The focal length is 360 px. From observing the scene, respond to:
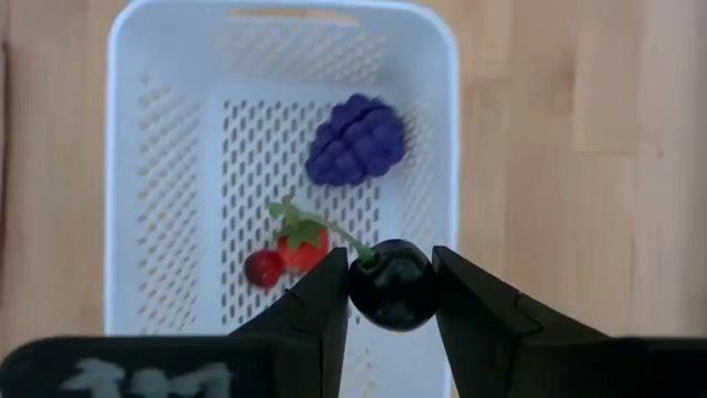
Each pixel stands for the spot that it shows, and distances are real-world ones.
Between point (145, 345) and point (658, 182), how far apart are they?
0.32 m

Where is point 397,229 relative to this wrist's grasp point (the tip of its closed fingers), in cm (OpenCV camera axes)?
(1.6, 0.0, 12.3)

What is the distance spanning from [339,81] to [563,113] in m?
0.16

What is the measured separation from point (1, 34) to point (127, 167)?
159 millimetres

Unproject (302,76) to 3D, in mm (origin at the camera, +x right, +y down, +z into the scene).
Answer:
(-33, -76, 220)

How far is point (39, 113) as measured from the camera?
22.5cm

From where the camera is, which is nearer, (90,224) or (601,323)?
(90,224)

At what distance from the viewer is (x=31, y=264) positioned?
225 mm

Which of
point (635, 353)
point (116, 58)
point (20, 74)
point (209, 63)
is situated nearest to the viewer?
point (635, 353)

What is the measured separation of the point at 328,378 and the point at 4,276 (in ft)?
0.88

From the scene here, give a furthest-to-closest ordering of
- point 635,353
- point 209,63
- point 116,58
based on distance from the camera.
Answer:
1. point 209,63
2. point 116,58
3. point 635,353

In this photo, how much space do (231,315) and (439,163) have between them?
0.16 metres

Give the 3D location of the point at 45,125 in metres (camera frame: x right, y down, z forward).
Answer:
(-0.197, -0.048, 0.225)

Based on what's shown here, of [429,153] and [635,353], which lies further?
[429,153]

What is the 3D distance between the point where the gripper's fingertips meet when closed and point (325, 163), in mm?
102

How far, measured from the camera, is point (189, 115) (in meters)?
0.21

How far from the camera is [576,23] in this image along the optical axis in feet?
0.81

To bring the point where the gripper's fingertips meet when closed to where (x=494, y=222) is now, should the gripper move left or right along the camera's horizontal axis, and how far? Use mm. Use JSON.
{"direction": "right", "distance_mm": 85}

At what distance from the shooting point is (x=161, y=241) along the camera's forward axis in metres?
0.19

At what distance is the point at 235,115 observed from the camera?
0.753 feet

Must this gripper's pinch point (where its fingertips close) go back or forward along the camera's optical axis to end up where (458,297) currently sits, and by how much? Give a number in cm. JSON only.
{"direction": "back", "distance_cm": 2.9}

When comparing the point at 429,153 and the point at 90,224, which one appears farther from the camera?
the point at 90,224

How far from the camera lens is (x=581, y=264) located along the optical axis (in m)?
0.25

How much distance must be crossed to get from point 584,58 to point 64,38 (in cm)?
34.5

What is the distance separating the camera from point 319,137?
0.20m

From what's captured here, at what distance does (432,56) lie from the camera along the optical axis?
0.16 meters

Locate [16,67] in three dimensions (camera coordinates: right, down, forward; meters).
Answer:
(-0.214, -0.083, 0.223)
